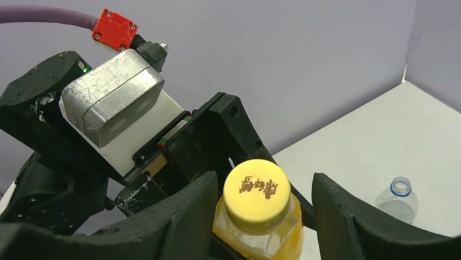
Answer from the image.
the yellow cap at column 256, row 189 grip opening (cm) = 2.8
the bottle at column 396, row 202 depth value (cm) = 45.1
